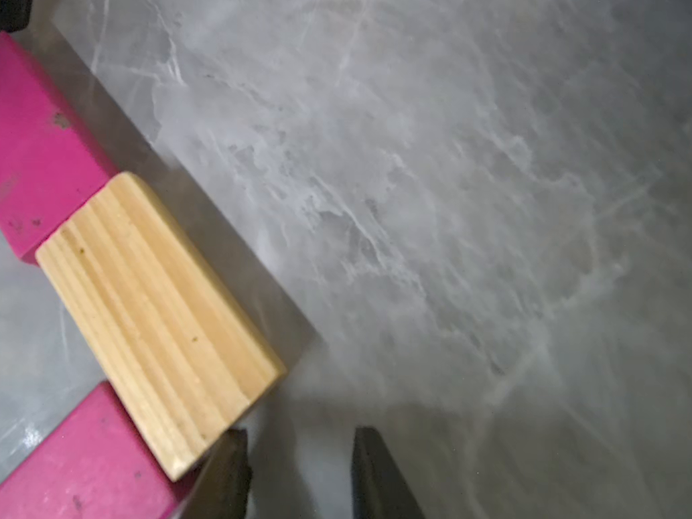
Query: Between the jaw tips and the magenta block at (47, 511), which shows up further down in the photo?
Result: the magenta block at (47, 511)
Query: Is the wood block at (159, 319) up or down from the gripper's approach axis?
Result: up
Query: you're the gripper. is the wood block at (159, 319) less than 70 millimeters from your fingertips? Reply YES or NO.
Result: YES
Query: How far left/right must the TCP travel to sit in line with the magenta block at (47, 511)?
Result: 51 millimeters left
